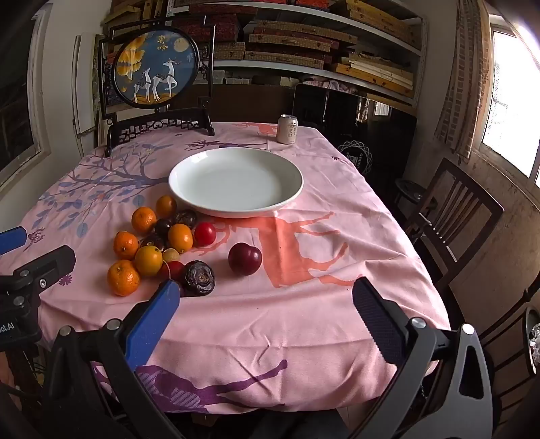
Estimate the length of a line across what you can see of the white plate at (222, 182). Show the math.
Real size: about 24.7 cm
Edges: (168, 182), (303, 182)
Size in pixels = 303 - 168 = 135 px
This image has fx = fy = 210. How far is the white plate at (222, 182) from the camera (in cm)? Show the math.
Depth = focal length * real size / size in pixels = 210 * 24.7 / 135 = 38.4 cm
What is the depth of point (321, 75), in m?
1.137
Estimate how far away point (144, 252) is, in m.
0.209
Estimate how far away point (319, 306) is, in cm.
21.5
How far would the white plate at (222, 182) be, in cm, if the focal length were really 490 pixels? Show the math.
Depth = focal length * real size / size in pixels = 490 * 24.7 / 135 = 89.7 cm
